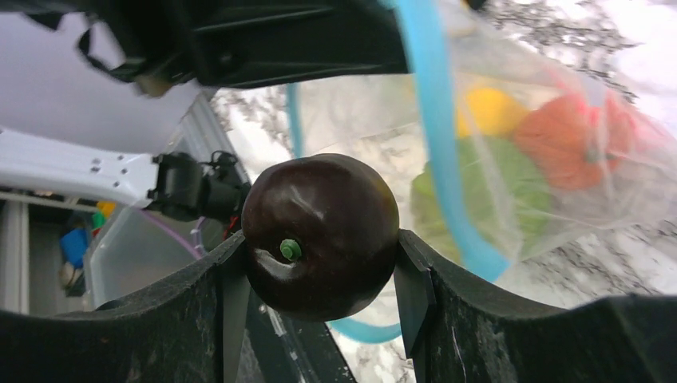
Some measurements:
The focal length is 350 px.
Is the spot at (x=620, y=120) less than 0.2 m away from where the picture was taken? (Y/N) N.
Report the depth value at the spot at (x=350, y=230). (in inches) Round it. Roughly 4 in from the viewpoint.
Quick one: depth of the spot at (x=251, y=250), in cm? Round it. Approximately 12 cm.
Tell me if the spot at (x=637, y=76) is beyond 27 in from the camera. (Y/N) N.
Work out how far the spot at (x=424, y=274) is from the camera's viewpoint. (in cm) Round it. 10 cm from the camera.
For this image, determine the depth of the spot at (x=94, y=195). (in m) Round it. I'd say 0.42 m.
